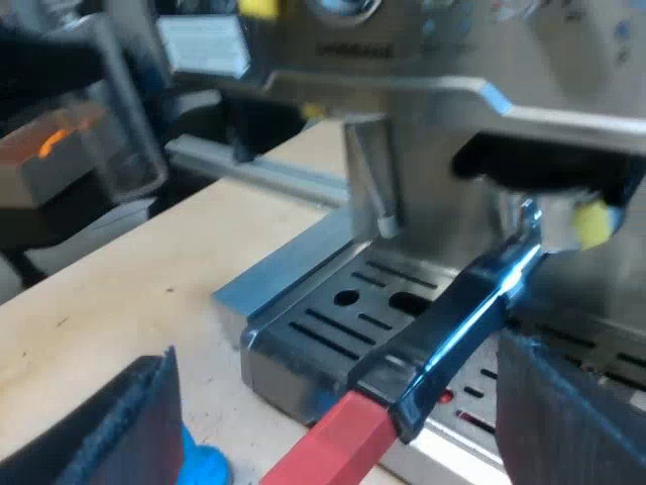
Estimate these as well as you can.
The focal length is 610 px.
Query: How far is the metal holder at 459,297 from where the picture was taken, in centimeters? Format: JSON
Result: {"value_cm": 24.7}
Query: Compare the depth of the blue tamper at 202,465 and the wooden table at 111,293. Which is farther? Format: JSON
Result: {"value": "wooden table"}
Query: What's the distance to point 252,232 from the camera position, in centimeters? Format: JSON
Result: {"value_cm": 65.6}
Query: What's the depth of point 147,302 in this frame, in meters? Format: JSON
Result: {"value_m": 0.593}
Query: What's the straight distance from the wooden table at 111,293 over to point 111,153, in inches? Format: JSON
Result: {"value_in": 10.0}
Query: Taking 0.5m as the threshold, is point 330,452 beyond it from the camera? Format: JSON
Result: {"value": false}
